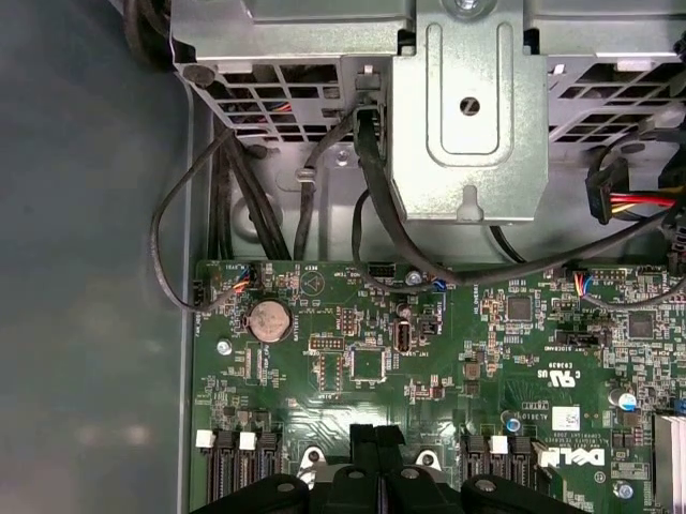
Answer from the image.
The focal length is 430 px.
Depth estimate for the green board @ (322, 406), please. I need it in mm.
The distance from the camera to the green board @ (322, 406) is 210 millimeters.

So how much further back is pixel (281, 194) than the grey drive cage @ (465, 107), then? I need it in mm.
From the camera, pixel (281, 194) is more distant than the grey drive cage @ (465, 107) by 102 millimeters.

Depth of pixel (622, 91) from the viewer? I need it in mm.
The depth of pixel (622, 91) is 159 millimeters.

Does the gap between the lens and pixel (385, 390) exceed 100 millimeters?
Yep

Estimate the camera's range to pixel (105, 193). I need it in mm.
From where the picture was taken, pixel (105, 193) is about 147 millimeters away.

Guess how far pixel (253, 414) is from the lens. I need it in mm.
Pixel (253, 414) lies at roughly 212 millimeters from the camera.

